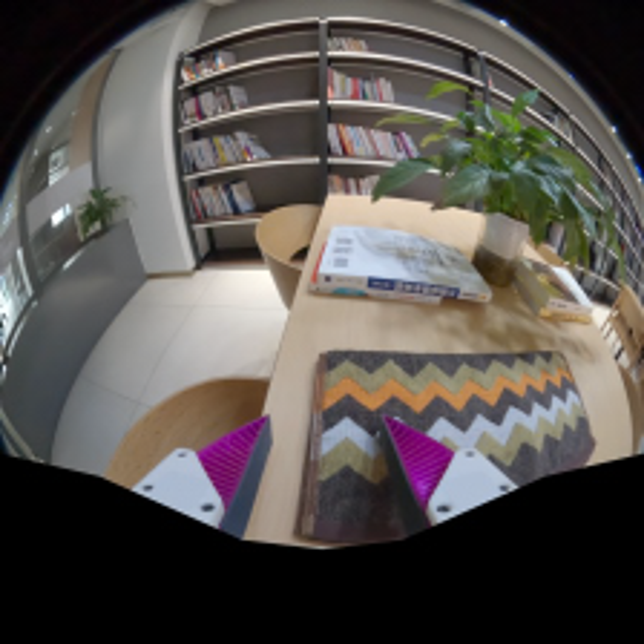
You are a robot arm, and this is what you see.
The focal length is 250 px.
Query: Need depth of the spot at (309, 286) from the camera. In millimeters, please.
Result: Roughly 361 mm from the viewpoint.
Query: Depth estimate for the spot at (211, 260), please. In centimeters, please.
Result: The depth is 199.4 cm.
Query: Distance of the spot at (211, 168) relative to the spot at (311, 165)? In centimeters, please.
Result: Around 73.4 cm, point to point.
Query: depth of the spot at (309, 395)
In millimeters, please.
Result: 235 mm, roughly.
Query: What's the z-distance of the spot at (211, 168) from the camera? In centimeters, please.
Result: The camera is 142.3 cm from the spot at (211, 168).
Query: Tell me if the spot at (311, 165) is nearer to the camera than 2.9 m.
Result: yes
